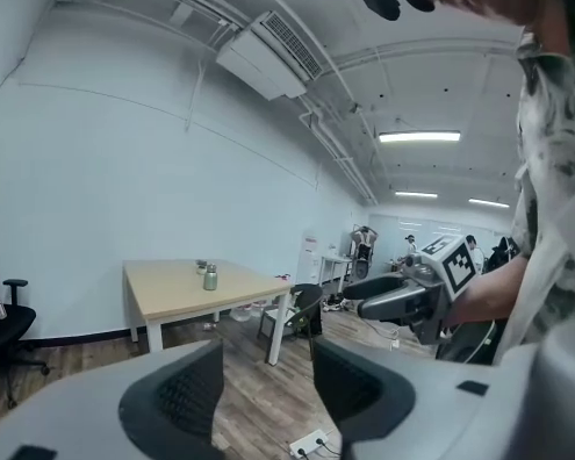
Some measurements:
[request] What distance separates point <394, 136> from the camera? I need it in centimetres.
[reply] 250.3 cm
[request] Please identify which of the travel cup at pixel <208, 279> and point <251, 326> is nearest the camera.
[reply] the travel cup at pixel <208, 279>
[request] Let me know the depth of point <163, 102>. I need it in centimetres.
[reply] 126.7 cm
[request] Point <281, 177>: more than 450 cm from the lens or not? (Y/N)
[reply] N
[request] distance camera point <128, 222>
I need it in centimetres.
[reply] 114.8 cm
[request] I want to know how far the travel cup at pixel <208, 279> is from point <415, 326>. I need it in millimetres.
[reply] 906 mm
